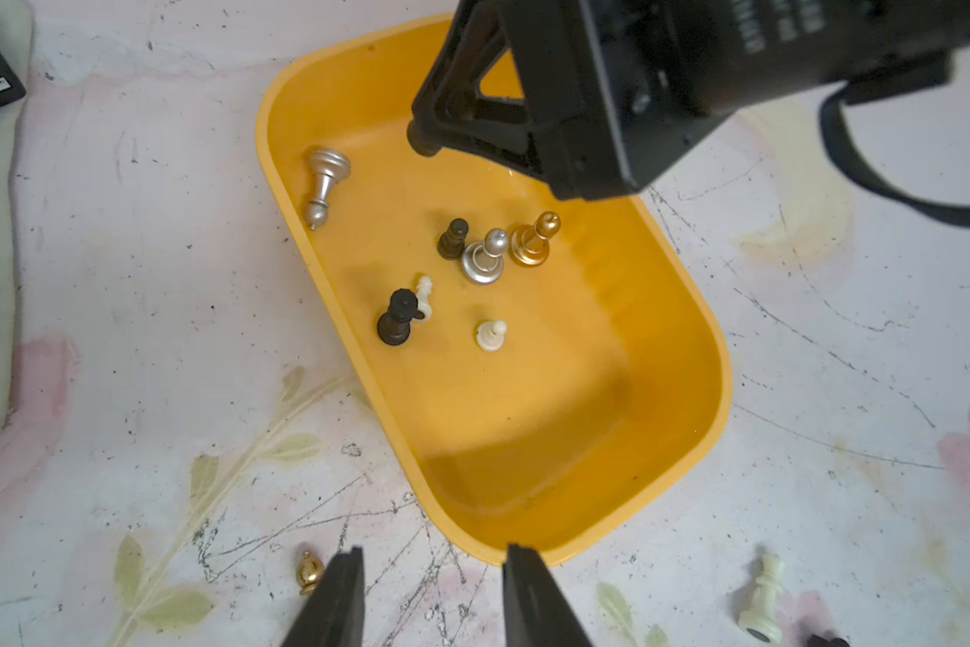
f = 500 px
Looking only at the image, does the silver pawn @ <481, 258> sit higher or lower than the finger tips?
Higher.
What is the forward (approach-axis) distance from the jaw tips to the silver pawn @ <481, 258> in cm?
Approximately 20.0 cm.
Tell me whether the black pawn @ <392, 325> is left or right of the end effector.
Left.
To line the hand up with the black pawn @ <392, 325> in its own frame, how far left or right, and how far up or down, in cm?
Left 2.2 cm / down 4.1 cm.
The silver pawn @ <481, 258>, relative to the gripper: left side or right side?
Right.
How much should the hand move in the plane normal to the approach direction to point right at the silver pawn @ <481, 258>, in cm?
Right 2.6 cm / down 2.2 cm.
